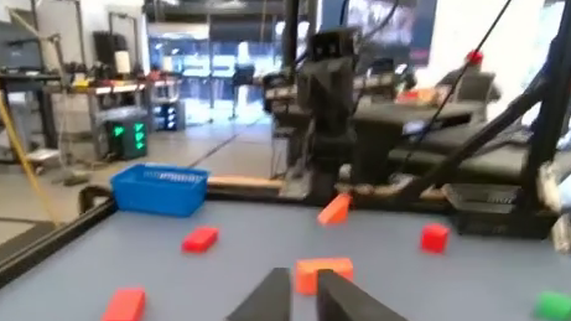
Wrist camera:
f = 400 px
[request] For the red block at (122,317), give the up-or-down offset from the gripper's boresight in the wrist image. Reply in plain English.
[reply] Target offset 0.163 m down.
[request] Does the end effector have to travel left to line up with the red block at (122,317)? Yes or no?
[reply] yes
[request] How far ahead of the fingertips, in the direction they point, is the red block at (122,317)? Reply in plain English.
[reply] Something like 0.233 m.
